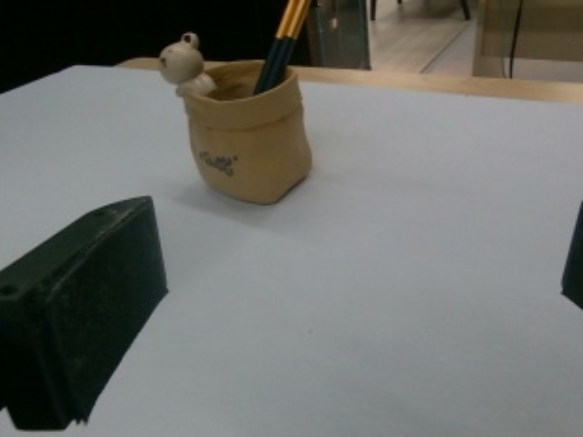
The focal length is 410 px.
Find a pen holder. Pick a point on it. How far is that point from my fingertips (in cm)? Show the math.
Where the fingertips would meet: pixel (372, 247), depth ≈ 11.2 cm
Pen holder: pixel (249, 144), depth ≈ 25.1 cm
Ahead = object depth − fingertip depth = 25.1 − 11.2 = 13.9 cm
Right of the fingertips ≈ -6.5 cm
Down from the fingertips ≈ -5.5 cm
Total distance = √(ahead² + right² + down²) = √(13.9² + (-6.5)² + (-5.5)²) = 16.3 cm
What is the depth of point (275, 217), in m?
0.270
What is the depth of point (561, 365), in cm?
16.5
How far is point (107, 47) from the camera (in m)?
1.315
